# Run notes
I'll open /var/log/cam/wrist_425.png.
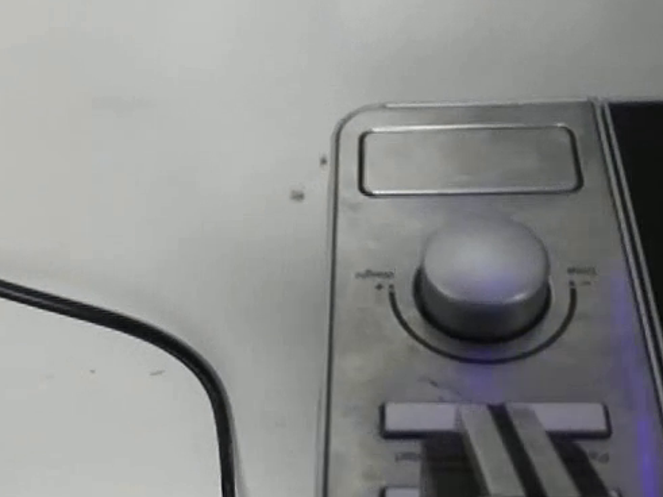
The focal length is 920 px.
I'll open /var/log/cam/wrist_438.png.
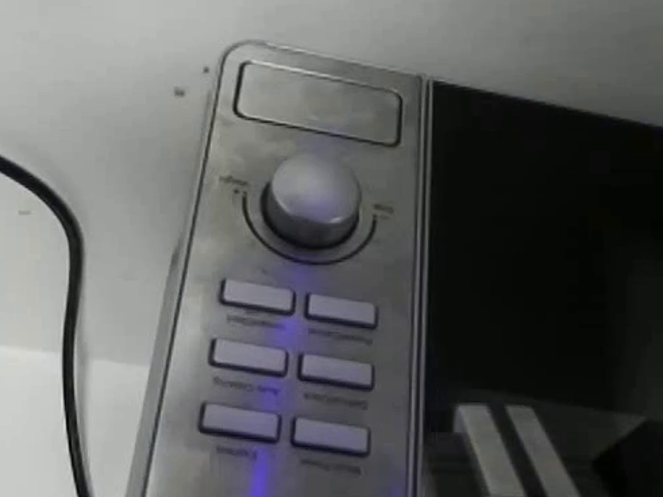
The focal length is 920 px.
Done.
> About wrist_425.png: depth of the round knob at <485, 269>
Depth: 22cm.
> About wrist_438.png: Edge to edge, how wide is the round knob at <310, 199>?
3cm, roughly.
